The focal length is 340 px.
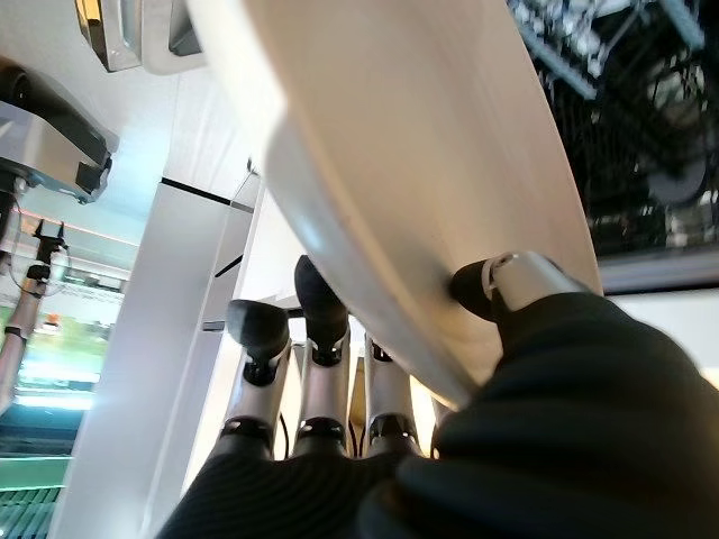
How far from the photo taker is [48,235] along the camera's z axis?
1190 mm

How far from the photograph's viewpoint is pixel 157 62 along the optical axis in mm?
346

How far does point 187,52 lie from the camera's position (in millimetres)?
348

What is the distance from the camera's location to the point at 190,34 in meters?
0.34

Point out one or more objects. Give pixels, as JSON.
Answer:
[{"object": "rack", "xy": [639, 100]}, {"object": "plate", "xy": [438, 168]}]
